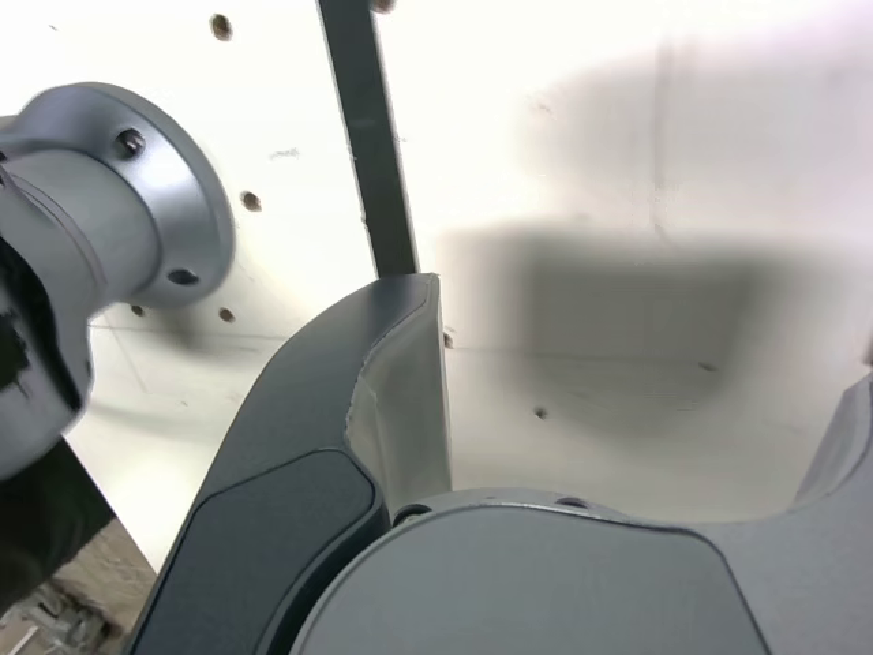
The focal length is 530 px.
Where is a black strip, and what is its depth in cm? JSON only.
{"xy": [368, 116], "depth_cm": 19.7}
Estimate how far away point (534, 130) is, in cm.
18.3
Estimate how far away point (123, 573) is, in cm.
244.6
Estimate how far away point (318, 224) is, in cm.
22.9
